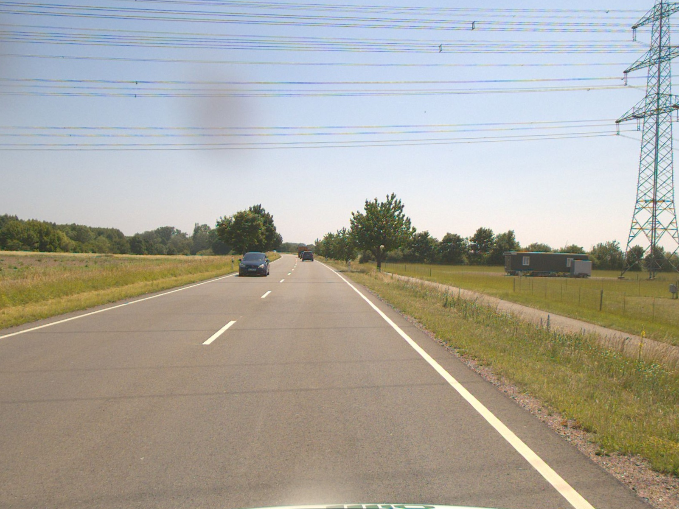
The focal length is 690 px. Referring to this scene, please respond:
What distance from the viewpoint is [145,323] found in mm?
14641

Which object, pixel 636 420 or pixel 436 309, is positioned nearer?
pixel 636 420

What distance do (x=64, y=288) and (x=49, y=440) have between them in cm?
1749

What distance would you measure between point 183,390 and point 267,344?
12.8 ft

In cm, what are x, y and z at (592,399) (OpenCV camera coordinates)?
(284, 155, 768)

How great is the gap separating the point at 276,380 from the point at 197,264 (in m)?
41.9

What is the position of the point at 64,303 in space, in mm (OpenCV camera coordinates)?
(-7507, 1284, 18788)

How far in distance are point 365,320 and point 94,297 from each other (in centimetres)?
971

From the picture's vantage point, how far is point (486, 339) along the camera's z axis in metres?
12.9

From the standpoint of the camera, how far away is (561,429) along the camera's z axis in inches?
244

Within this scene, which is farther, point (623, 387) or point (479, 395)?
point (623, 387)

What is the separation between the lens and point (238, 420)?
6223mm

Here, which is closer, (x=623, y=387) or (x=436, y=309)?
(x=623, y=387)

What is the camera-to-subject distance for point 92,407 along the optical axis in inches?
265

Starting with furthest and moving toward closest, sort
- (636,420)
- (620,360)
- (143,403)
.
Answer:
1. (620,360)
2. (143,403)
3. (636,420)

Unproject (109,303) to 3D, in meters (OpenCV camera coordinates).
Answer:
(-6.74, 1.37, 20.13)

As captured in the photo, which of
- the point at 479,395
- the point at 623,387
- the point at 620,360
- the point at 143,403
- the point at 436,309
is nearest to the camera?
the point at 143,403

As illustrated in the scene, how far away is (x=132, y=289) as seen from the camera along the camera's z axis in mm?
25446

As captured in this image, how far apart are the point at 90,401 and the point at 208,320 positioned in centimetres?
846

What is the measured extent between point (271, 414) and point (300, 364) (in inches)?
118

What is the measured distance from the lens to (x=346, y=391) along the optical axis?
7.64 m

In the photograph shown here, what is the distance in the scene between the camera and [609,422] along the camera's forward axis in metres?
6.18

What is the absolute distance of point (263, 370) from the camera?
29.5 ft
